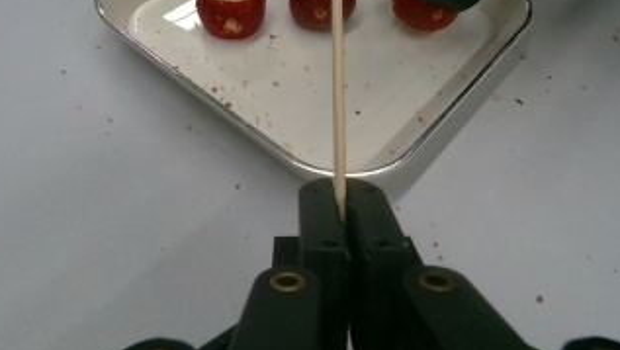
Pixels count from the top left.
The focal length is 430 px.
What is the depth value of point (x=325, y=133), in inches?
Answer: ~6.5 in
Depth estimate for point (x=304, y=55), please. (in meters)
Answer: ~0.186 m
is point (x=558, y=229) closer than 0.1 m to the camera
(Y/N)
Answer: N
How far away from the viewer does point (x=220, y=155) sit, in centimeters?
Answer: ~15.8 cm
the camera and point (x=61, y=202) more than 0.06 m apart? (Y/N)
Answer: Y
